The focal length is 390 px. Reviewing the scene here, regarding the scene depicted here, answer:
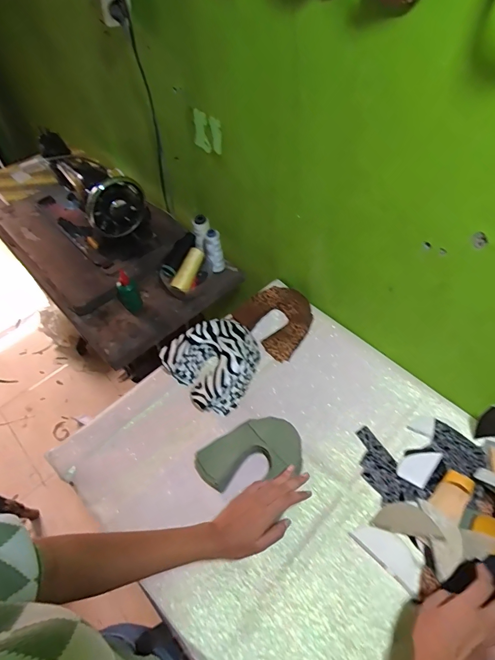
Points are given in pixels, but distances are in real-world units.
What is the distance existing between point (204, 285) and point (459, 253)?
547 millimetres

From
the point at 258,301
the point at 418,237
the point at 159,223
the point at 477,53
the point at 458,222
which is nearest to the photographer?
the point at 477,53

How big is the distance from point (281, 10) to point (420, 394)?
66.9 cm

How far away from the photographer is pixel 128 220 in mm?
893

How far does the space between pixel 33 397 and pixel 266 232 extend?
1234mm

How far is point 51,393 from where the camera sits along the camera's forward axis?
61.71 inches

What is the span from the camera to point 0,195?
115.2 cm

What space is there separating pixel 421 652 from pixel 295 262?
683mm

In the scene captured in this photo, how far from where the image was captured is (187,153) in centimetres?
96.5

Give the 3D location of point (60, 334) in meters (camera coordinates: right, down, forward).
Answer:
(-0.776, 0.017, 1.610)

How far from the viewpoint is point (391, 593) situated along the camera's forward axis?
1.868 ft

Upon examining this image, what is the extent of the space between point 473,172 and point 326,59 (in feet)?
0.858

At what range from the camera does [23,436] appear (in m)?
1.466

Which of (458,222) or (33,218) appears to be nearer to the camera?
(458,222)

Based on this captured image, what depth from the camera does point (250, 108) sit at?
725 millimetres

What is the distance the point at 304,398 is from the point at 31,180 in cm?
98.5

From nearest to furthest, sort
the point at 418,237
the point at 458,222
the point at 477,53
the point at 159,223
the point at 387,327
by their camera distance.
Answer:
1. the point at 477,53
2. the point at 458,222
3. the point at 418,237
4. the point at 387,327
5. the point at 159,223

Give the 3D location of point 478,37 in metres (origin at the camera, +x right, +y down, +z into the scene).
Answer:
(0.231, -0.293, 0.388)

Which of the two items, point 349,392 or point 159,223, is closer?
point 349,392

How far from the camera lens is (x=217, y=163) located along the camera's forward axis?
2.902 ft

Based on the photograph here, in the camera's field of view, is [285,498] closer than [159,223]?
Yes

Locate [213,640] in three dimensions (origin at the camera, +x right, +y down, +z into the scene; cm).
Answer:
(-4.7, 43.4, 54.2)

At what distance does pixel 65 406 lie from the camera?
1.518m
